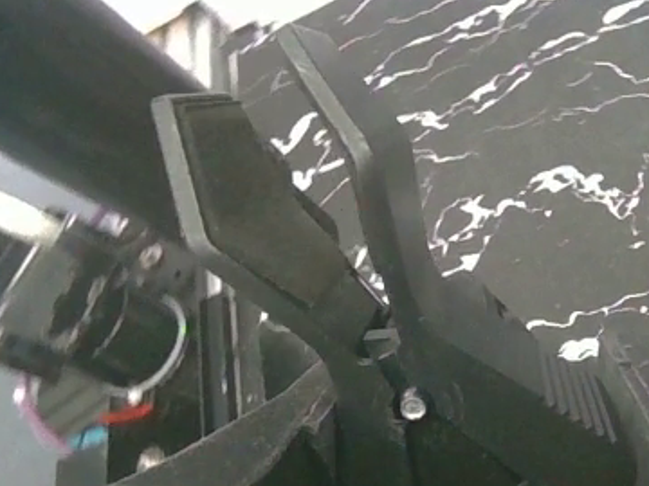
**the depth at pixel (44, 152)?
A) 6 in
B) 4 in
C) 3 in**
A

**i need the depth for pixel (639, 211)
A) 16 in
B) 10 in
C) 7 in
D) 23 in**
A

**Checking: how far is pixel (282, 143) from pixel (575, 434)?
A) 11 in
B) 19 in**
B

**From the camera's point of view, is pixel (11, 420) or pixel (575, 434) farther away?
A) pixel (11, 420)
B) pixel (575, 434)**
A

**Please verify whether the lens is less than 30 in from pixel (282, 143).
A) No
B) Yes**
B

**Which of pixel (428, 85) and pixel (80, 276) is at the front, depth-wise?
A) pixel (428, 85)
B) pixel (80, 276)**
B

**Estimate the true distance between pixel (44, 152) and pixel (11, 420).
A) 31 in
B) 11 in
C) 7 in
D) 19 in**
D

